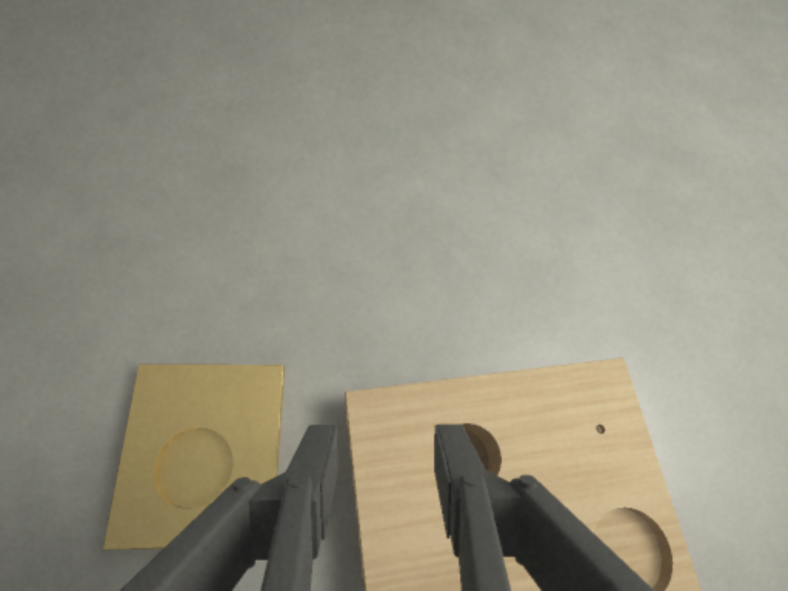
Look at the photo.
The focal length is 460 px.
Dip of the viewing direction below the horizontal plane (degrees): 67
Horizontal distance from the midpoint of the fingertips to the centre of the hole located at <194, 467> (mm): 94
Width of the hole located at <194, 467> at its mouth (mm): 41
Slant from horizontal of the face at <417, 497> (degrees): 0
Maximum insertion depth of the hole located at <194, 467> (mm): 5
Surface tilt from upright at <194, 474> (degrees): 90
